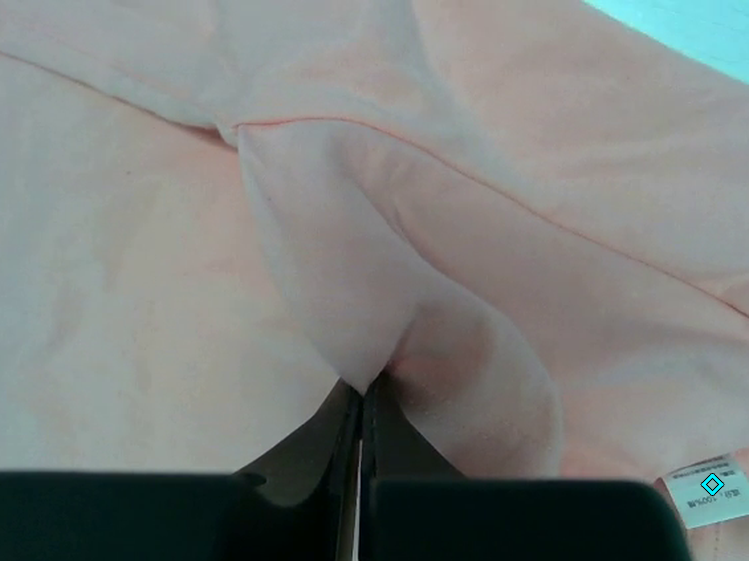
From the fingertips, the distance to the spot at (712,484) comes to 11 cm.
